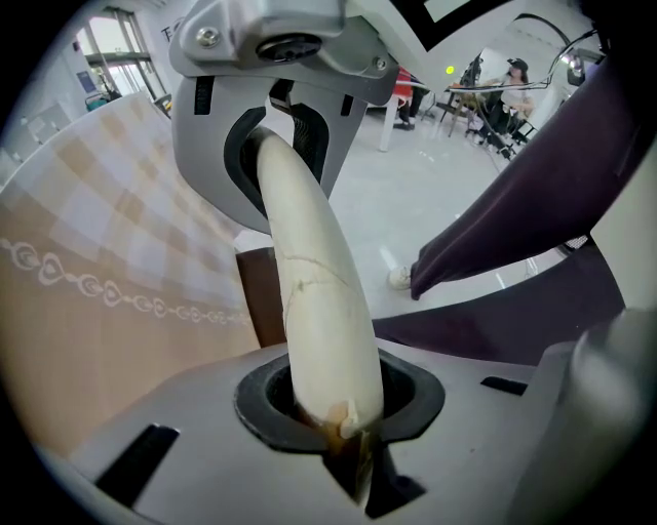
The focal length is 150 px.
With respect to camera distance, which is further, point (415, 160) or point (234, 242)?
point (415, 160)

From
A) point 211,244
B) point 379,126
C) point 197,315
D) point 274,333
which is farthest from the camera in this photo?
point 379,126

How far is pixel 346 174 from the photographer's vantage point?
1.035 m

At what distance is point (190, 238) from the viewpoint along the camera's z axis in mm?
180

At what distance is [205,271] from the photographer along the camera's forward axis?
196 millimetres

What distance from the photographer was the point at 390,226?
34.38 inches

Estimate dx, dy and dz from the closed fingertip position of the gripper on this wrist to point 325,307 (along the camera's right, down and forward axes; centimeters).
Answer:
(-1.0, -3.6, -5.3)

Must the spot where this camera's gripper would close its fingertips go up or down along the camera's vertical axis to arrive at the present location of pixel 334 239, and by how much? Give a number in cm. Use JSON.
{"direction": "up", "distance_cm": 6.3}

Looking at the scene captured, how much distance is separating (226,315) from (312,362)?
223mm

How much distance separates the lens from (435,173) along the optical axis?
1.078m

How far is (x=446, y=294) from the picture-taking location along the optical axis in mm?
712

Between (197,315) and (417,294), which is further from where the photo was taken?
(417,294)

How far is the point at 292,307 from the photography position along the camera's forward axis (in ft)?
0.192

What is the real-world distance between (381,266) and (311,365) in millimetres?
769

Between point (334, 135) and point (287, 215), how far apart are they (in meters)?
0.065

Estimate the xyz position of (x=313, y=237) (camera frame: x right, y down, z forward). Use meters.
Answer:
(-0.007, -0.010, 0.063)

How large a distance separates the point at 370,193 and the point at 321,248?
41.16 inches

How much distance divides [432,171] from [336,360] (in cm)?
157.6

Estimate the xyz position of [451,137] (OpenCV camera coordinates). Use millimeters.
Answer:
(1541, -1605, 1380)

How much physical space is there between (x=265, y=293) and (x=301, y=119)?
313mm

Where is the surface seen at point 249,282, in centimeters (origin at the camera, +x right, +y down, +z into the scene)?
(-18.0, 4.5, 31.8)

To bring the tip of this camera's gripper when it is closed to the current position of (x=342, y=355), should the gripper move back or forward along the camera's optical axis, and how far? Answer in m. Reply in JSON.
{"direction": "back", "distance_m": 0.057}

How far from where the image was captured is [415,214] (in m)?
0.910

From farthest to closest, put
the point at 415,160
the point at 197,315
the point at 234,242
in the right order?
the point at 415,160, the point at 234,242, the point at 197,315

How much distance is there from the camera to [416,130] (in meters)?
1.328

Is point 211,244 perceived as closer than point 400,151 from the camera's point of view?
Yes

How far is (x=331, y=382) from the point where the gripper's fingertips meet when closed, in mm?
61
